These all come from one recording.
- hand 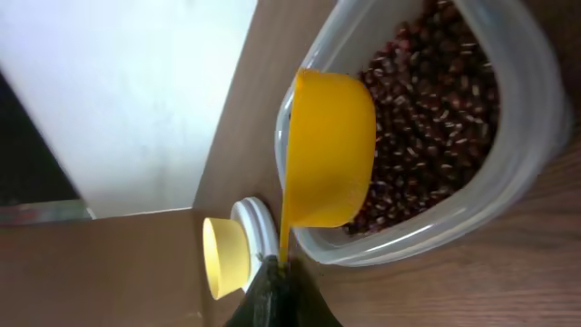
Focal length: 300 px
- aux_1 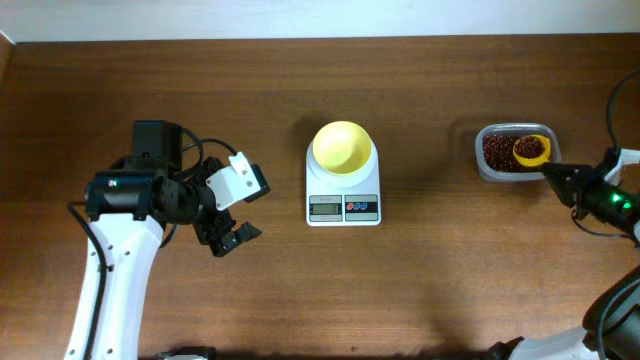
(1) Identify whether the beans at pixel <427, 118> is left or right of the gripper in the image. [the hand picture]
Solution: right
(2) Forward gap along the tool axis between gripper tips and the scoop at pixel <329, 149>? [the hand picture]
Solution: 0.030 metres
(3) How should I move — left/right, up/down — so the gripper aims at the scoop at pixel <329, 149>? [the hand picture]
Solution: 0.015 metres to the right, then 0.030 metres up
